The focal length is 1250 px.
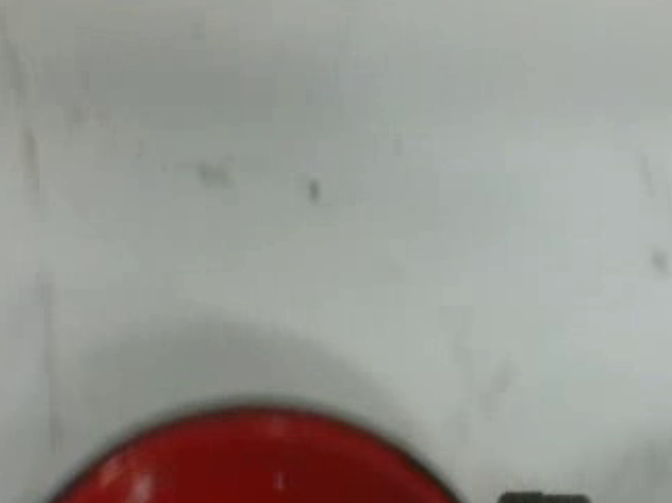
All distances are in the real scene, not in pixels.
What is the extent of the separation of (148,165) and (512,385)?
109 mm

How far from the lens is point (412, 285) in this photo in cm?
31.5

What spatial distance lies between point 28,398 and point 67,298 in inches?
1.06

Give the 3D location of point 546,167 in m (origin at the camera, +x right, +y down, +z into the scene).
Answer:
(0.053, -0.021, 0.322)

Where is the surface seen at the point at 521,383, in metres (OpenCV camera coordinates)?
(0.045, 0.032, 0.307)

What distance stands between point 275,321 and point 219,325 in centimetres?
1.4

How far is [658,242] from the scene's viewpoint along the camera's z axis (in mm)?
315

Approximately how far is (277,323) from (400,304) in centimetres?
3.1

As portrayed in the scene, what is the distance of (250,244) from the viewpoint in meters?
0.32

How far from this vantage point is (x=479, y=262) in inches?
12.43

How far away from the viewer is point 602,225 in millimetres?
317

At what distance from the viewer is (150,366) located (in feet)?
1.03

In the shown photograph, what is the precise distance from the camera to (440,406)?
12.05 inches

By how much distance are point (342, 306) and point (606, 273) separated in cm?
6.6

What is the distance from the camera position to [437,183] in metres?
0.32

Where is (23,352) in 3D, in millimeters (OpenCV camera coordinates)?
(-78, 25, 315)

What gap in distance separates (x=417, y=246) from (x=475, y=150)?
0.03 metres

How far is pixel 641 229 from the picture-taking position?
0.32 m
